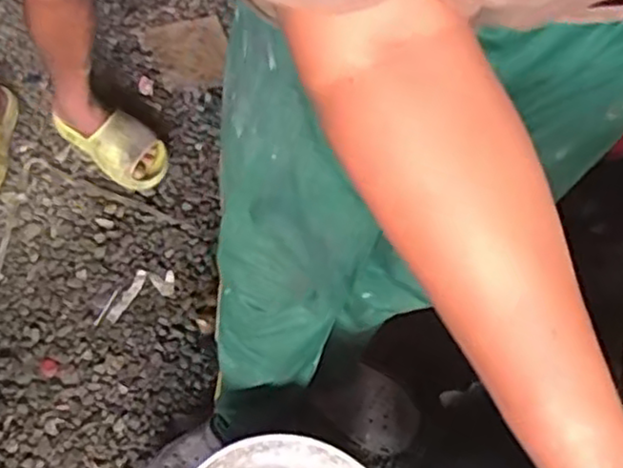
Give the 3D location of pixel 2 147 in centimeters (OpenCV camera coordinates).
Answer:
(-58.5, -16.6, 127.4)

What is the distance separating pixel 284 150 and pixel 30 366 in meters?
0.741

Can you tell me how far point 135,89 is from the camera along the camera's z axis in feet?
4.716

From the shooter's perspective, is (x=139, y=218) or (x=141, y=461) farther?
(x=139, y=218)

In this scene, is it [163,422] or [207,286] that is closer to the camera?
[163,422]

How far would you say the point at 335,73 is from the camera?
0.345 metres

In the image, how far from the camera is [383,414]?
1.099 m

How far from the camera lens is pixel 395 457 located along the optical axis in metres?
1.110

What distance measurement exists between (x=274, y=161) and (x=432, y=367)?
619mm

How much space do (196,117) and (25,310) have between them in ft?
1.709

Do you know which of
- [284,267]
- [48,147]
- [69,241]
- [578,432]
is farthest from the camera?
[48,147]

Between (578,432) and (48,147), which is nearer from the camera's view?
(578,432)

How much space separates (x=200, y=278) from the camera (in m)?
1.249

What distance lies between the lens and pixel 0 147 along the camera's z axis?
4.168 feet

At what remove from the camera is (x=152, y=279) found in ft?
3.997

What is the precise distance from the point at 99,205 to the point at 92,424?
411 mm

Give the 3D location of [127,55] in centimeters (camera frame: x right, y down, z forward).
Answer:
(-38.7, -37.2, 145.5)

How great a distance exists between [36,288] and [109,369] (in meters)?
0.198

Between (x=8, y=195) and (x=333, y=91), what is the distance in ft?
3.499

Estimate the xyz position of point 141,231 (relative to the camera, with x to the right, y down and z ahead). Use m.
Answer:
(-0.314, -0.006, 1.267)

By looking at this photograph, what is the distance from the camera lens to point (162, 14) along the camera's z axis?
152.7cm

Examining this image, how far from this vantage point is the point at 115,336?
1.159 m

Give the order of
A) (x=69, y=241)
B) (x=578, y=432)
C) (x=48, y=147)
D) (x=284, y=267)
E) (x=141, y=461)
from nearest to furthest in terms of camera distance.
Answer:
(x=578, y=432) < (x=284, y=267) < (x=141, y=461) < (x=69, y=241) < (x=48, y=147)
